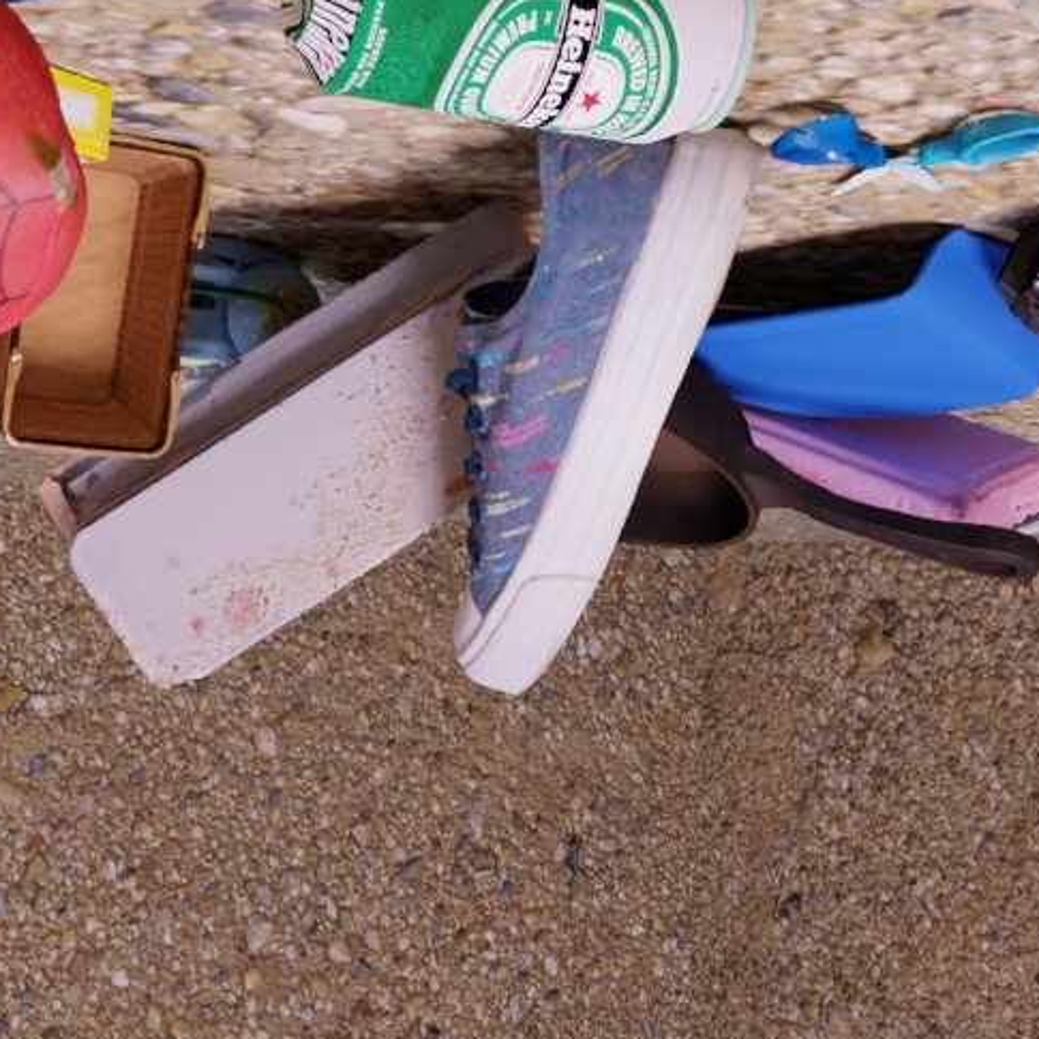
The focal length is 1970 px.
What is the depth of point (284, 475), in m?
0.728
